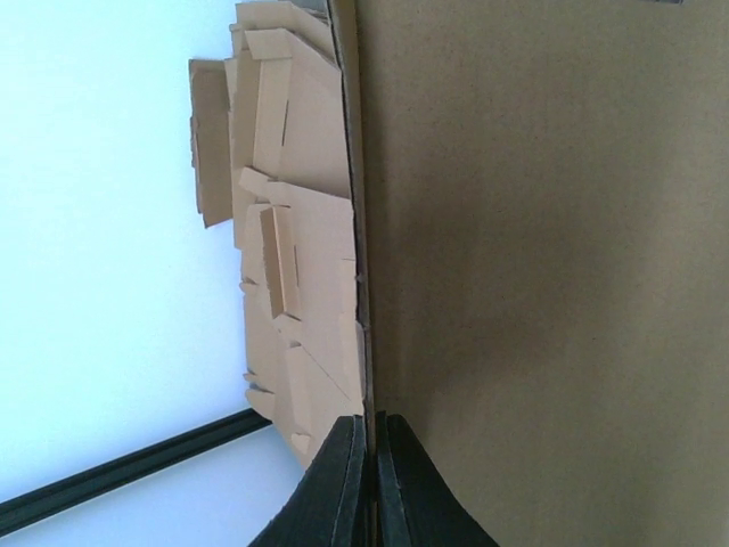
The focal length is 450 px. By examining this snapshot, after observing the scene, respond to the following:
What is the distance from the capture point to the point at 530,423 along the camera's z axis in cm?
12.3

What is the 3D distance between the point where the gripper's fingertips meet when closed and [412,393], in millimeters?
16

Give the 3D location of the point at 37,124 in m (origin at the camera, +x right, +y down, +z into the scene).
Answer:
(-0.315, -0.145, 0.418)

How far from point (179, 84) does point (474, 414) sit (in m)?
0.495

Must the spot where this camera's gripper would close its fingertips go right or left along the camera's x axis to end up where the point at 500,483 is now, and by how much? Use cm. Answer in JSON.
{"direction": "right", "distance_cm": 3.6}

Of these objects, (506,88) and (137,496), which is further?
(137,496)

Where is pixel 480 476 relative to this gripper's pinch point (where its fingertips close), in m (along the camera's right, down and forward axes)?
(0.029, 0.018, 0.023)

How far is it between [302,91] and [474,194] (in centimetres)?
36.5

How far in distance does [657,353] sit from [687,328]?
14 millimetres

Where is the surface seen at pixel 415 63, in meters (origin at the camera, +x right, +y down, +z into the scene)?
(0.010, -0.045, 0.093)

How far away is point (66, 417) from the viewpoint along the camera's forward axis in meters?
0.567

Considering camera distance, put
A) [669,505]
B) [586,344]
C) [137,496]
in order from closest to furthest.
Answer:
[586,344] < [669,505] < [137,496]

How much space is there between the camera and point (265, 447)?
2.397 ft

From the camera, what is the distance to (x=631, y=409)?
0.449ft

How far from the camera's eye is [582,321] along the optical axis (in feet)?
0.406

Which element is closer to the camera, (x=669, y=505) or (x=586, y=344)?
(x=586, y=344)

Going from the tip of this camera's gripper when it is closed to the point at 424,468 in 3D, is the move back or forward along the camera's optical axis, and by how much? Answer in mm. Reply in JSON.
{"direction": "back", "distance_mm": 28}

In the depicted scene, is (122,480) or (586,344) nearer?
(586,344)

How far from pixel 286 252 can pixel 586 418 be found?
414mm

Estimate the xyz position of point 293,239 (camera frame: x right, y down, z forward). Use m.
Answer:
(-0.083, -0.041, 0.490)

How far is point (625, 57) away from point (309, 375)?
46.0cm

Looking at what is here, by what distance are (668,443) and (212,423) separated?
704mm

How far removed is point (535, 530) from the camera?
13.1 centimetres

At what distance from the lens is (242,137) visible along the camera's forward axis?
1.567ft

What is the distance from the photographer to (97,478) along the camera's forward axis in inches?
24.37

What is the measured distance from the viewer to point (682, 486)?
152 millimetres

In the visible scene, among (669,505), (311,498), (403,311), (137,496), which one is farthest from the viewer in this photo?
(137,496)
